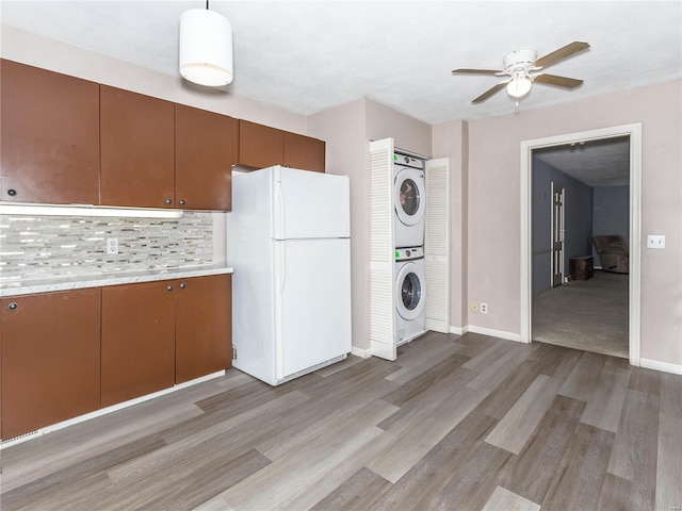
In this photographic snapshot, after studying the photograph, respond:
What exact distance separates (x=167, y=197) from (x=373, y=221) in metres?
1.78

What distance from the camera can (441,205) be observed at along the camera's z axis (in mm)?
4160

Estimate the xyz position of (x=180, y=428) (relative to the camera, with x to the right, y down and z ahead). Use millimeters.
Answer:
(-997, 1077, 2201)

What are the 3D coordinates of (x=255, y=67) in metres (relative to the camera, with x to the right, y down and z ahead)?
(-0.66, -1.44, 2.71)

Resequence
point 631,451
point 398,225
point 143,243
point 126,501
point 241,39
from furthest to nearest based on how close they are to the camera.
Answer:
point 398,225, point 143,243, point 241,39, point 631,451, point 126,501

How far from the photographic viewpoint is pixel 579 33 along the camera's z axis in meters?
2.22

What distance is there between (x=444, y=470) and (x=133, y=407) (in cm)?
207

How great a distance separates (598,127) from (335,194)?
8.33 ft

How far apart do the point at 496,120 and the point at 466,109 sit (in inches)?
20.4

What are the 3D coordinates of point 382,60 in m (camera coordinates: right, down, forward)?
(0.30, -1.43, 2.59)

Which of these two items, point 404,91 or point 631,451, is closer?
point 631,451

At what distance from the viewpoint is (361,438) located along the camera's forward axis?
2.10 m

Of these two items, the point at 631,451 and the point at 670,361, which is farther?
the point at 670,361

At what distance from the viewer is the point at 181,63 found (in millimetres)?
1718

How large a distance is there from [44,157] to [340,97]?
232 cm

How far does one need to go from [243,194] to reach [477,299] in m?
2.91

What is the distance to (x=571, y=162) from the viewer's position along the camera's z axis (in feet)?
22.3

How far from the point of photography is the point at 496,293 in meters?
4.02

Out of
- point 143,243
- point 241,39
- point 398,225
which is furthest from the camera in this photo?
point 398,225

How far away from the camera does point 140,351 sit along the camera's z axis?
2.45 meters

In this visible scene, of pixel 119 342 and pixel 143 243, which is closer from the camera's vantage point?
pixel 119 342

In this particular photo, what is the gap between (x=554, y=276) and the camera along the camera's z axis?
743cm

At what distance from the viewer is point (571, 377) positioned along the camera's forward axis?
293cm
